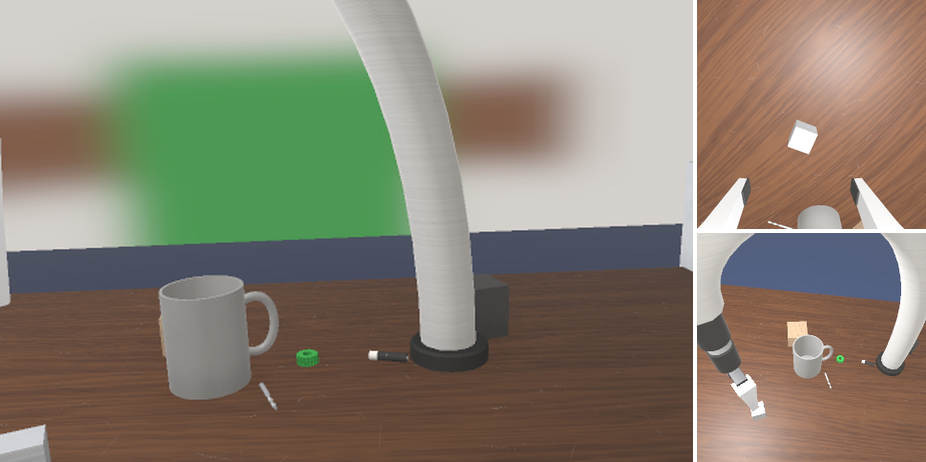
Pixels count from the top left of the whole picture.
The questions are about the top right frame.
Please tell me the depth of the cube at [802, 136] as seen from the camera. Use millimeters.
298

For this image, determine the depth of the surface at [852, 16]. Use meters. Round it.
0.28

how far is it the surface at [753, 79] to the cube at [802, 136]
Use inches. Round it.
5

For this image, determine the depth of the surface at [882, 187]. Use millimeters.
375

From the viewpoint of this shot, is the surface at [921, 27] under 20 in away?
Yep.

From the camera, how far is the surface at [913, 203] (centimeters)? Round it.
40

